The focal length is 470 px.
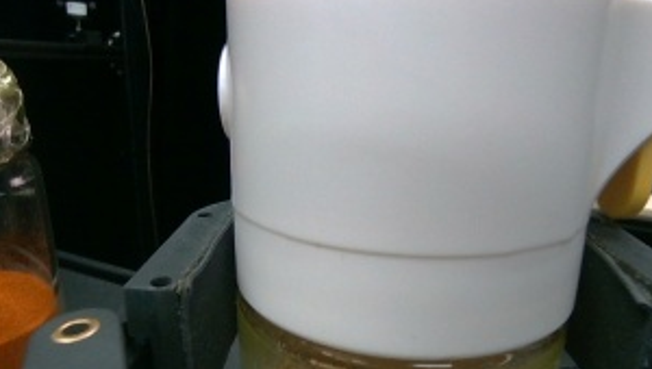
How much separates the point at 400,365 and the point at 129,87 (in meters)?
1.17

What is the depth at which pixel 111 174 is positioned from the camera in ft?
3.95

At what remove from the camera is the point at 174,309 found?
70 mm

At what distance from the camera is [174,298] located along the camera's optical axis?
0.229 ft

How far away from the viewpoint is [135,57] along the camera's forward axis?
110.5cm

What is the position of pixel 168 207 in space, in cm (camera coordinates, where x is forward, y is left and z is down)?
(121.1, 39.5, 5.8)

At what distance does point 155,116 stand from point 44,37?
26.4 cm

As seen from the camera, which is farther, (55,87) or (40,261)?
(55,87)

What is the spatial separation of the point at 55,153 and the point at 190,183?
0.30m

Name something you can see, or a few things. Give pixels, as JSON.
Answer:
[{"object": "white cap", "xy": [414, 146]}]

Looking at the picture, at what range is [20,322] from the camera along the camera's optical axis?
15.9 cm

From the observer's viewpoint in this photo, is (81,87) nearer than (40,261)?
No

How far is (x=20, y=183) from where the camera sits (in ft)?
0.49

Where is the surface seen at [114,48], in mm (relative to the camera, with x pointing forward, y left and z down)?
(1143, 495, -318)

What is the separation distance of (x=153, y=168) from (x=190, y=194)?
0.352 ft

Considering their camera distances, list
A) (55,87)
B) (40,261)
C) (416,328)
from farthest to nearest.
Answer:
(55,87)
(40,261)
(416,328)

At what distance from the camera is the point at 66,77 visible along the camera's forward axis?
106.9cm

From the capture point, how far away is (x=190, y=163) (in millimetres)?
1187
